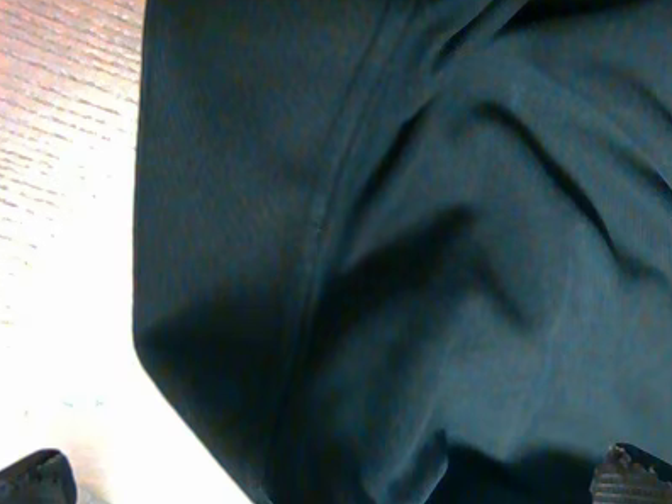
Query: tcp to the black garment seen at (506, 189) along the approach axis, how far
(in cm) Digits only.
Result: 12.2
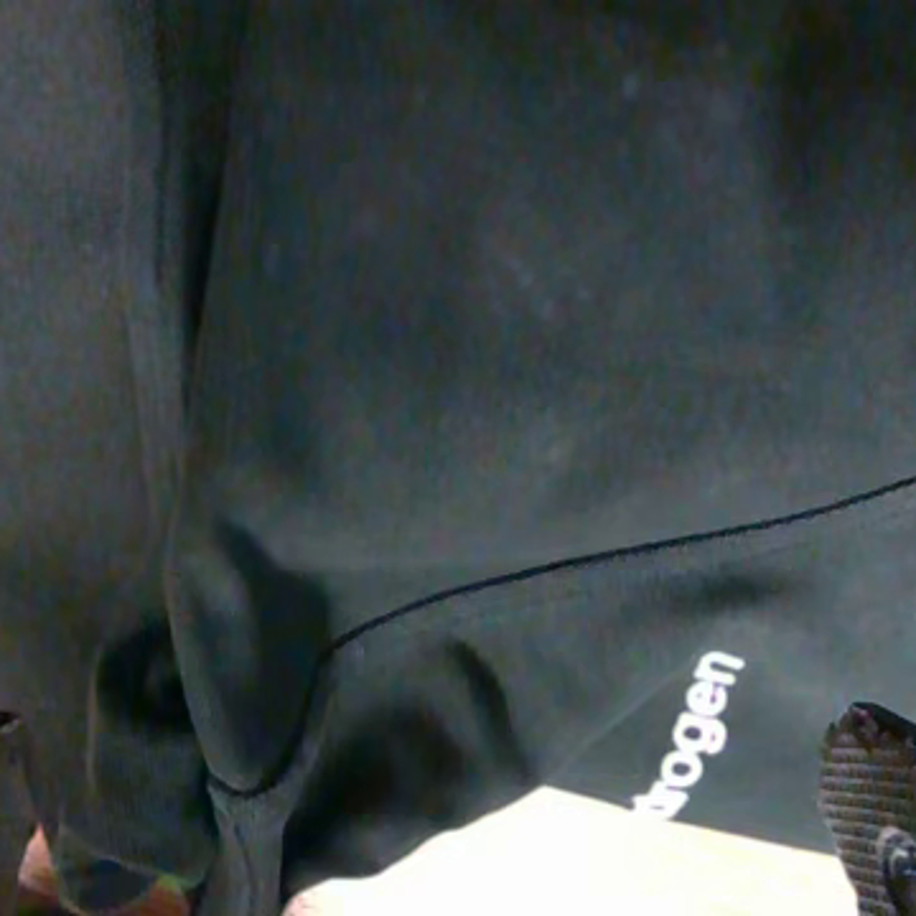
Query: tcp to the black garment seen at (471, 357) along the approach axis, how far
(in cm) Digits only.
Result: 7.0
